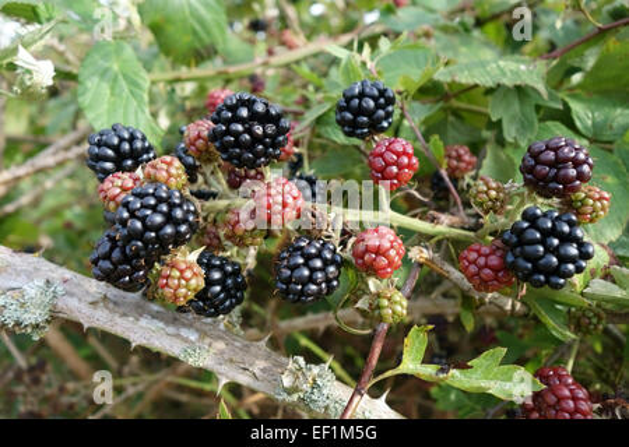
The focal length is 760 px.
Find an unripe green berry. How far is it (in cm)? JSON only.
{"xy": [488, 196], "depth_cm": 19.0}
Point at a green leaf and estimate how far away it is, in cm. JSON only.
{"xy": [466, 377], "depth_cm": 18.0}
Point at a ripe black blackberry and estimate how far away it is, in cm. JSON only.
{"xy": [547, 247], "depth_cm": 17.1}
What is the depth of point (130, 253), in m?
0.172
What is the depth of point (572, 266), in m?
0.170
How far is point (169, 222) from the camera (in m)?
0.172
